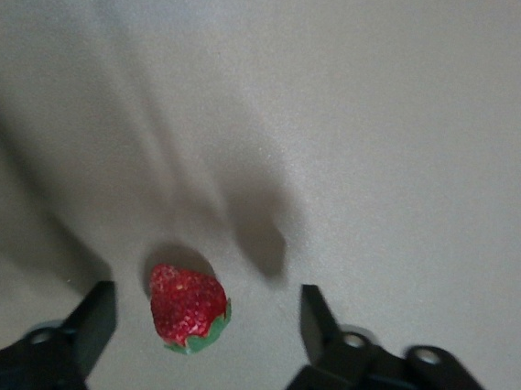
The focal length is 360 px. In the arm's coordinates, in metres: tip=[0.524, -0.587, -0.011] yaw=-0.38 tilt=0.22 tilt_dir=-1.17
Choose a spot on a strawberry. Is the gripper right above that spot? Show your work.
Strawberry: pixel (189, 307)
Where the gripper would land: (208, 308)
Offset right in the picture ≈ -0.009 m
Offset up in the picture ≈ 0.019 m
Picture right, in the arm's axes = (cos(yaw), sin(yaw)) = (cos(-0.38), sin(-0.38)) = (0.929, -0.371)
Picture up, in the arm's axes = (-sin(yaw), cos(yaw)) = (0.371, 0.929)
Move = offset right × picture right + offset up × picture up = -0.009 × (0.929, -0.371) + 0.019 × (0.371, 0.929) = (-0.001, 0.021) m
Target = tip + move = (0.524, -0.587) + (-0.001, 0.021) = (0.523, -0.566) m
Distance to move = √((-0.001)² + 0.021²) = 0.021 m
Lined up (within 0.02 m)? 0.021 ≥ 0.02, so no
